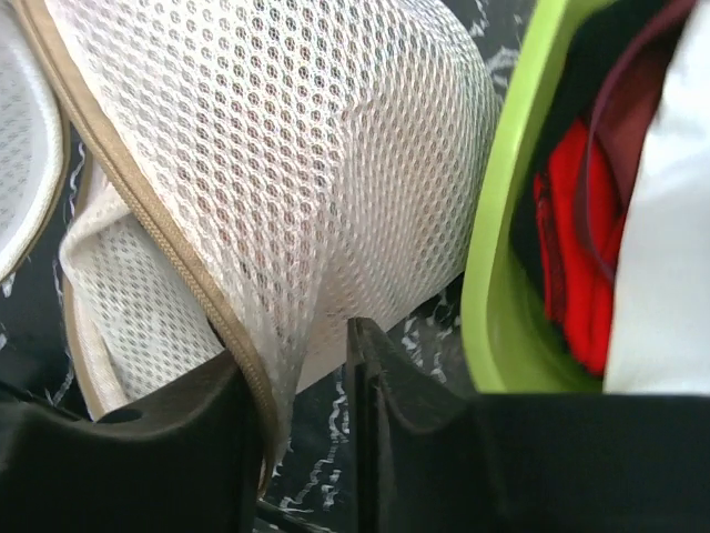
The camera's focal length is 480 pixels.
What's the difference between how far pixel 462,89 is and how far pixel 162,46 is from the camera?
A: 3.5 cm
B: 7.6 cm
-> B: 7.6 cm
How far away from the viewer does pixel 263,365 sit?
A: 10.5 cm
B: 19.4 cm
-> A: 10.5 cm
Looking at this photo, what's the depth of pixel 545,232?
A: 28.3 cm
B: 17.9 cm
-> B: 17.9 cm
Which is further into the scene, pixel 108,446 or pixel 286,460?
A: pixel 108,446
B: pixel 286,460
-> B: pixel 286,460
